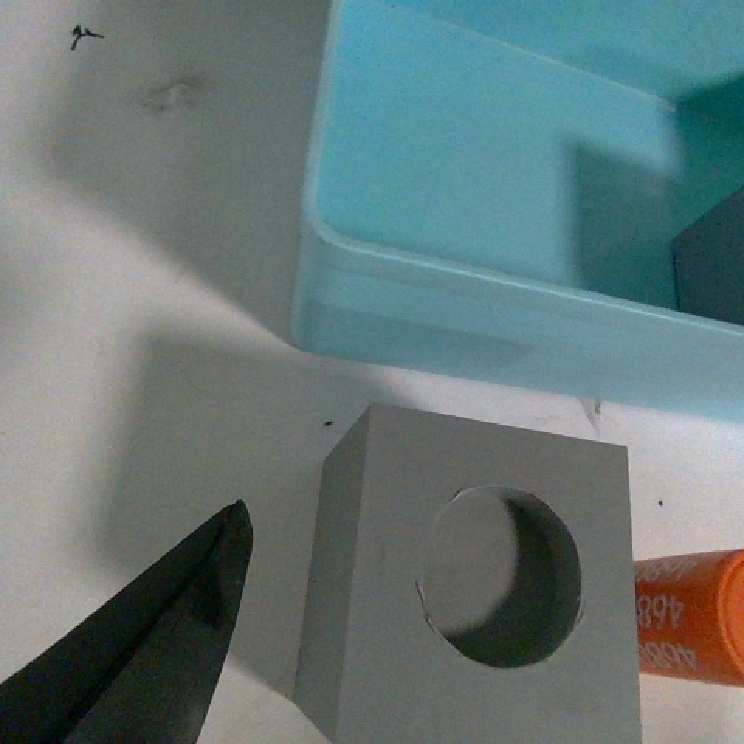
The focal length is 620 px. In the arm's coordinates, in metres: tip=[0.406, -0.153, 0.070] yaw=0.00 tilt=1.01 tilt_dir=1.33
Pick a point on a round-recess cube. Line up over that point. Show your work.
Round-recess cube: pixel (475, 599)
Going straight down, the gripper lands at: (365, 570)
Error right in the image ≈ 0.037 m
Error up in the image ≈ -0.004 m
Image right, in the arm's axes = (cos(yaw), sin(yaw)) = (cos(0.00), sin(0.00)) = (1.000, 0.000)
Image up, in the arm's axes = (-sin(yaw), cos(yaw)) = (0.000, 1.000)
Move = error right × image right + error up × image up = 0.037 × (1.000, 0.000) + (-0.004) × (0.000, 1.000) = (0.037, -0.004) m
Target = tip + move = (0.406, -0.153) + (0.037, -0.004) = (0.443, -0.157) m
Distance to move = √(0.037² + (-0.004)²) = 0.037 m
Lined up already (within 0.02 m)? 0.037 ≥ 0.02, so no
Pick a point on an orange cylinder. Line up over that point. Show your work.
Orange cylinder: pixel (709, 622)
Going straight down, the gripper lands at: (365, 570)
Error right in the image ≈ 0.117 m
Error up in the image ≈ -0.008 m
Image right, in the arm's axes = (cos(yaw), sin(yaw)) = (cos(0.00), sin(0.00)) = (1.000, 0.000)
Image up, in the arm's axes = (-sin(yaw), cos(yaw)) = (0.000, 1.000)
Move = error right × image right + error up × image up = 0.117 × (1.000, 0.000) + (-0.008) × (0.000, 1.000) = (0.117, -0.008) m
Target = tip + move = (0.406, -0.153) + (0.117, -0.008) = (0.523, -0.161) m
Distance to move = √(0.117² + (-0.008)²) = 0.117 m
Lined up already (within 0.02 m)? 0.117 ≥ 0.02, so no
